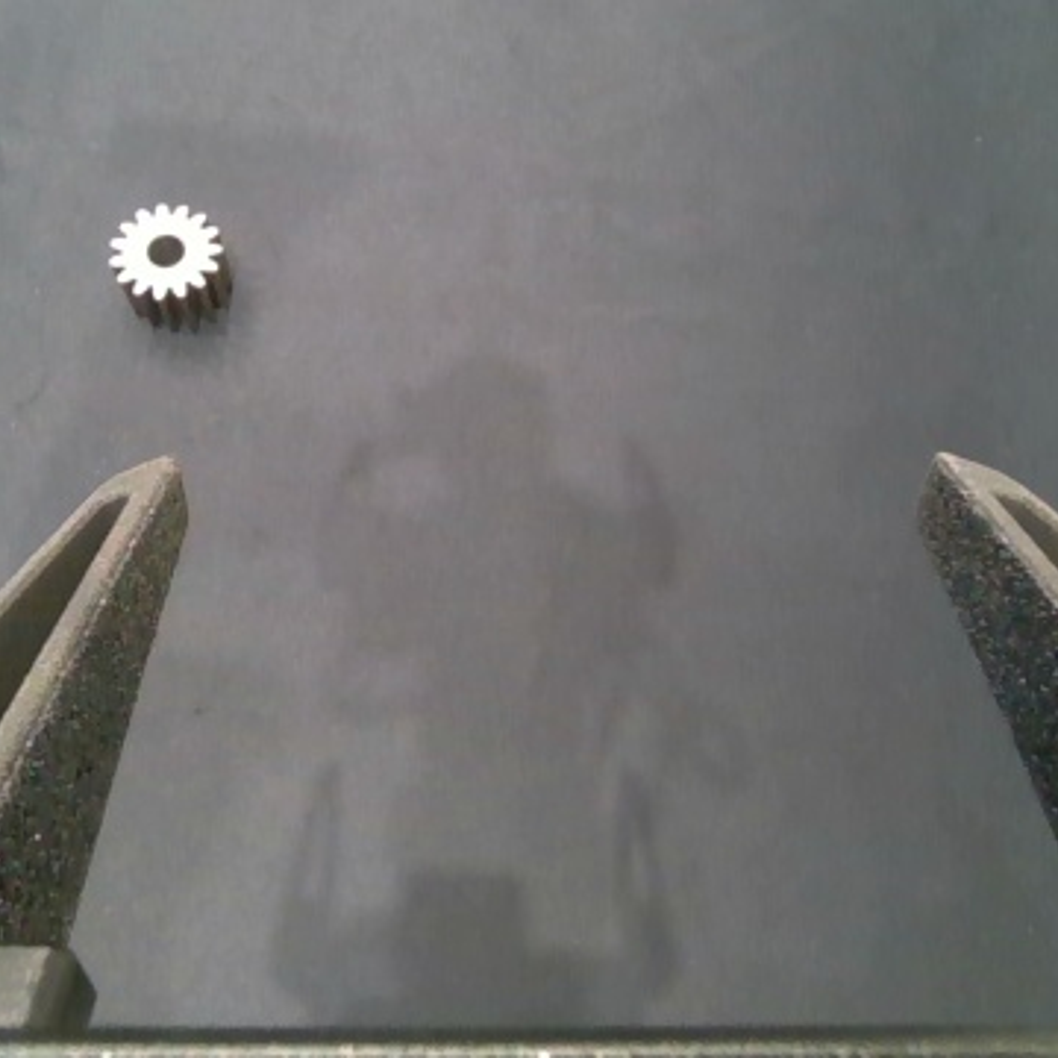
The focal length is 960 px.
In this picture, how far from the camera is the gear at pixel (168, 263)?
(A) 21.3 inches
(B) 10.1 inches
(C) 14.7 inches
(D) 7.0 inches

C

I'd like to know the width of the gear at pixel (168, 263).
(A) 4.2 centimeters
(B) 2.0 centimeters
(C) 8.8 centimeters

A

